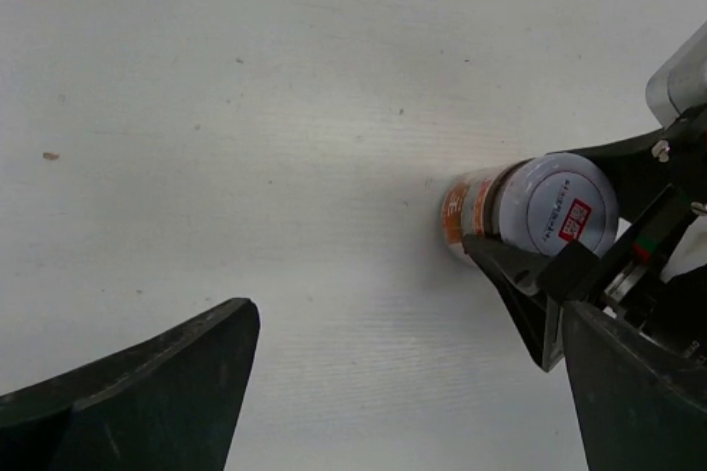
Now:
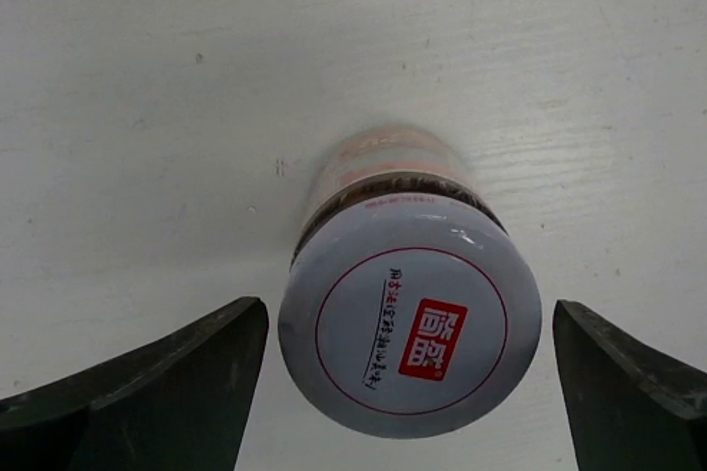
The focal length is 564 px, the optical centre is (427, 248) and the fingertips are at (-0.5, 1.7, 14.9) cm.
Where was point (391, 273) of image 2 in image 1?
[565, 182]
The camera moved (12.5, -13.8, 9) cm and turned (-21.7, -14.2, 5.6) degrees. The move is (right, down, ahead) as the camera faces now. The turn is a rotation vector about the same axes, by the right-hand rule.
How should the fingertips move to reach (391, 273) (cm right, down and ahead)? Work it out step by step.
Match in image 1: (565, 182)
Lens distortion: small
Without the rotation = (565, 182) rotated by (21.7, 14.2, -5.6) degrees = (740, -105)
Shift in y = -105 - 273 = -378 px
Pixels from centre = -105 - 248 = -353 px
Depth = (focal length · move down - pixels from centre · move ahead) / shift = (564 · (-13.8) - (-353) · 9) / (-378) = (-7783.2 - (-3177)) / (-378) = -4606.2 / (-378) = 12.2 cm
Right of the camera = (x - centre x) · depth / focal length = (391 - 427) · 12.2 / 564 = -0.8 cm
Down from the camera = (y - centre y) · depth / focal length = (273 - 248) · 12.2 / 564 = 0.5 cm
From the fingertips = (right, down, depth) - fingertips = (-0.8, 0.5, 12.2) - (-0.5, 1.7, 14.9) = (-0.3, -1.2, -2.7) cm
Between the fingers? no
